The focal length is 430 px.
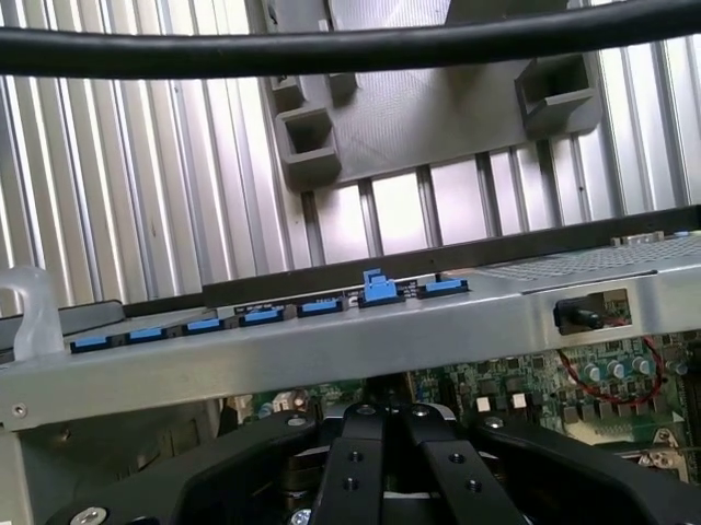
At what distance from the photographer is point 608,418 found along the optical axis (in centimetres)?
25.9

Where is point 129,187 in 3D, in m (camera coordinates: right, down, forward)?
(-0.155, -0.056, 0.301)

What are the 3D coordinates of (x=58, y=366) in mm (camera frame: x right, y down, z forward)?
(-86, 29, 125)

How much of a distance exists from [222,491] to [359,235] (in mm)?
214

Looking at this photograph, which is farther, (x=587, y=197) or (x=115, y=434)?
(x=587, y=197)

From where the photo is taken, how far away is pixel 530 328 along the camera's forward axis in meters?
0.12

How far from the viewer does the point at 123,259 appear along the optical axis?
30.1 centimetres

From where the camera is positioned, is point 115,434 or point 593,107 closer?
point 115,434

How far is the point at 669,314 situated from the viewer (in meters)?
0.11

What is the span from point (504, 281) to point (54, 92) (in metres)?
0.33

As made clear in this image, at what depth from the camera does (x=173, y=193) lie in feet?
0.98

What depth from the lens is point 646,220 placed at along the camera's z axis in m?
0.26

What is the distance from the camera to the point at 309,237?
0.959ft

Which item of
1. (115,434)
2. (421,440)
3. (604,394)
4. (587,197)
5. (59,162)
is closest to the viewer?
(421,440)

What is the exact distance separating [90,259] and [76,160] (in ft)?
0.24

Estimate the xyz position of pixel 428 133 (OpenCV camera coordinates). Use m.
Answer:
(0.052, -0.087, 0.281)

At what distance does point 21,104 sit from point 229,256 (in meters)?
0.19

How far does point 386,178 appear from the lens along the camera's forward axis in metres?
0.29

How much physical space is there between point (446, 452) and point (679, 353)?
24.1cm

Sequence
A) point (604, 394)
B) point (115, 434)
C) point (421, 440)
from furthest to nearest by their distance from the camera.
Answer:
point (604, 394)
point (115, 434)
point (421, 440)

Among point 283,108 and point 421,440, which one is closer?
point 421,440

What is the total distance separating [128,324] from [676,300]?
0.26 meters

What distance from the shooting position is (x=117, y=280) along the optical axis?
301 mm
